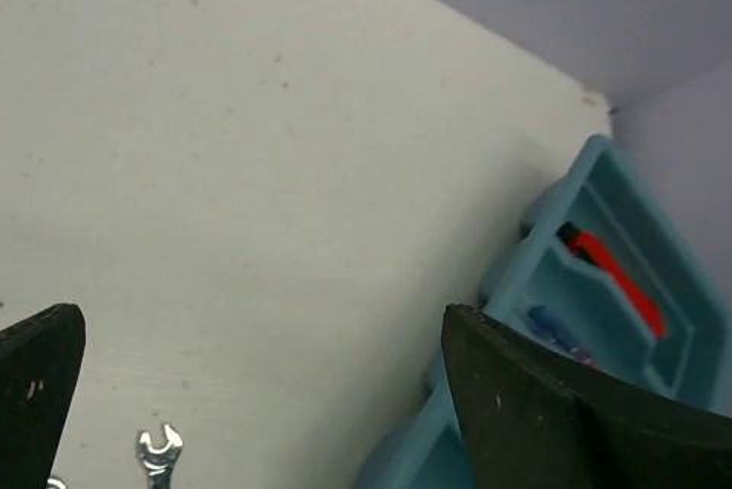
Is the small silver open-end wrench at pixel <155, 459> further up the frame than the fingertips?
No.
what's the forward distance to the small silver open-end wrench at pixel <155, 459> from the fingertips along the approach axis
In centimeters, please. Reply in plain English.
The fingertips would draw even with the small silver open-end wrench at pixel <155, 459> after a forward move of 6.1 cm.
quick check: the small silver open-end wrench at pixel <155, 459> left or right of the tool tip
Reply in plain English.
To grasp the small silver open-end wrench at pixel <155, 459>, the jaws have to slide left.
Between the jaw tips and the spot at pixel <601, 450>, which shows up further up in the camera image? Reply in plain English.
The jaw tips are further up in the camera image.
